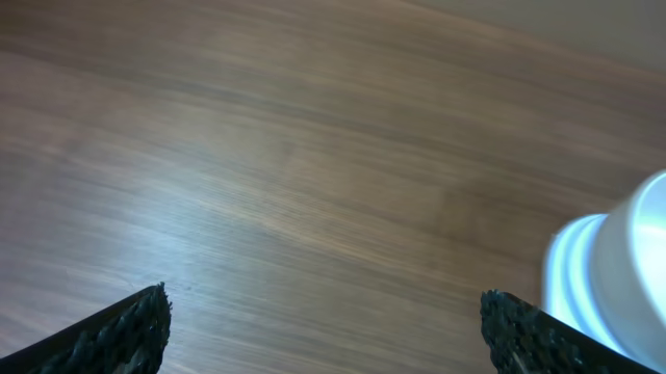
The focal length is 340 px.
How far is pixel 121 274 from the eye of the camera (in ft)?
0.92

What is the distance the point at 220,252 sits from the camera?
29.5cm

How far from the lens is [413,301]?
0.963ft

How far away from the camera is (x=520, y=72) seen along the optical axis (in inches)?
16.98

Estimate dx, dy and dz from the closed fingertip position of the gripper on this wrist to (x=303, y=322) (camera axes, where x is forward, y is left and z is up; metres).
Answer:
(0.182, 0.024, -0.077)

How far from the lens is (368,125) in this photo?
1.221ft

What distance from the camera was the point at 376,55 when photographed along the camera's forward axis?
420 millimetres

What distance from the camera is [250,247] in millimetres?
300

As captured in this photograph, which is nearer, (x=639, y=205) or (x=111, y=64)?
(x=639, y=205)

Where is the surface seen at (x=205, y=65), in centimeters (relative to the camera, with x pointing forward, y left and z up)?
(38.7, 14.7, 14.1)

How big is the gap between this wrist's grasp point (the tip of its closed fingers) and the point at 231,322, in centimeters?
20.9

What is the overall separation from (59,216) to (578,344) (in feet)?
1.22

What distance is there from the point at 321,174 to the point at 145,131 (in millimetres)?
184

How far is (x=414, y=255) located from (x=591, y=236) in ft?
0.50

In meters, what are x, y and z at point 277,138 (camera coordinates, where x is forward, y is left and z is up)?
(0.353, 0.059, 0.052)

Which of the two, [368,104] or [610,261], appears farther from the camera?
[368,104]

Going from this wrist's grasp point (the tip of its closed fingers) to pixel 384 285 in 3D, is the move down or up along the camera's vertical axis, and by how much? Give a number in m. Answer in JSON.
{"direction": "down", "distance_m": 0.052}

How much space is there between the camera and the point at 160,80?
0.37 m

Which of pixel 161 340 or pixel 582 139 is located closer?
pixel 161 340

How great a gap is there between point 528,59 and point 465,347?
0.37 m

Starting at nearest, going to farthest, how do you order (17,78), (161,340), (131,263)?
(161,340), (131,263), (17,78)

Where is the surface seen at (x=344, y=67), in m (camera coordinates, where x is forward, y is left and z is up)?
(0.406, -0.014, 0.146)

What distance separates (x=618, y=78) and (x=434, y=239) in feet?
1.20

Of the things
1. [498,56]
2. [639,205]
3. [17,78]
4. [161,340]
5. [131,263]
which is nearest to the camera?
[161,340]

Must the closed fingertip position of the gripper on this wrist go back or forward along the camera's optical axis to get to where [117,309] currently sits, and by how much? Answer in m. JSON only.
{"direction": "back", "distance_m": 0.019}

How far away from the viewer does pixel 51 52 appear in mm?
374

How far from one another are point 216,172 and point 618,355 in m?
0.32
